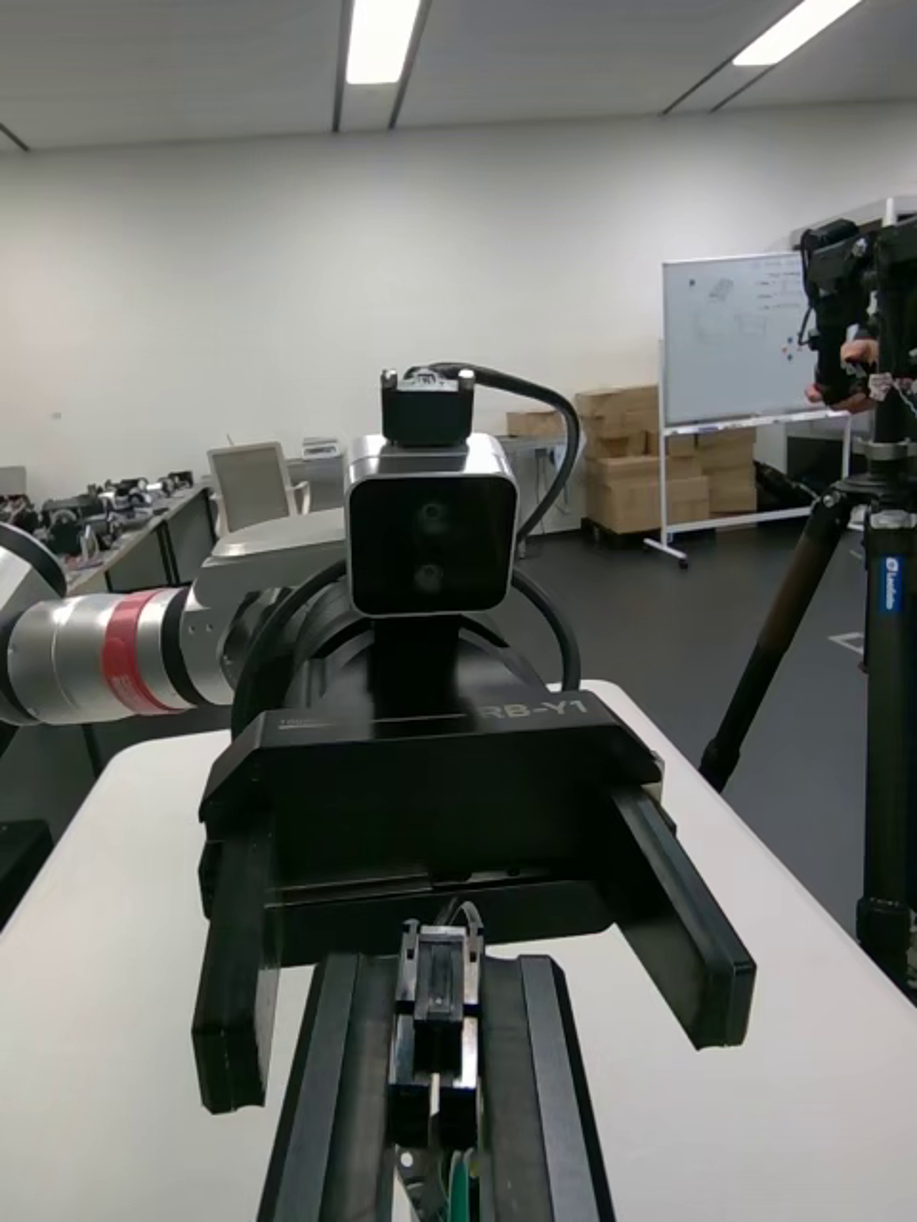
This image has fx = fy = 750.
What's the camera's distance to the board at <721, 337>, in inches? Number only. 163.3
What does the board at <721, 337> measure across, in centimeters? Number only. 77.6
